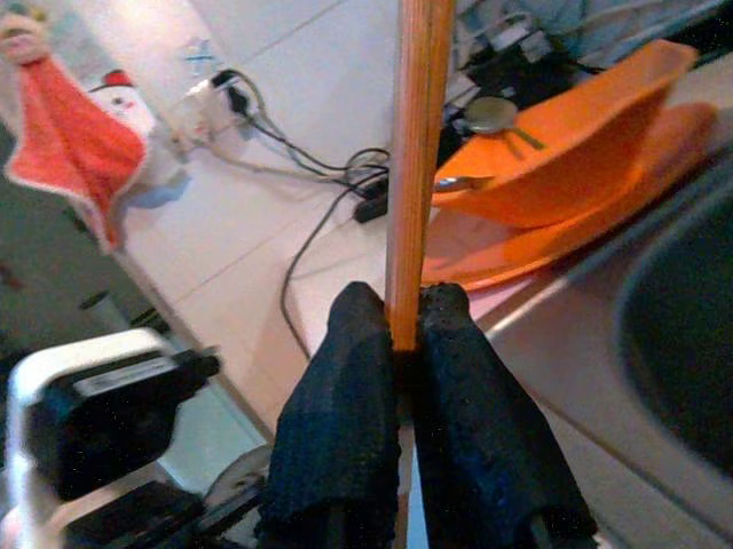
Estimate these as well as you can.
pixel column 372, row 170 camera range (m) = 0.837
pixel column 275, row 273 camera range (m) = 0.841
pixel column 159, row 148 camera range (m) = 0.728
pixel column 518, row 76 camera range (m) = 0.657
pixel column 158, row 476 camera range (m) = 0.177
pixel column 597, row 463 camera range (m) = 0.142
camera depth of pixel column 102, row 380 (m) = 0.143
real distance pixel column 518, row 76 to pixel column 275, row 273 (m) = 0.516
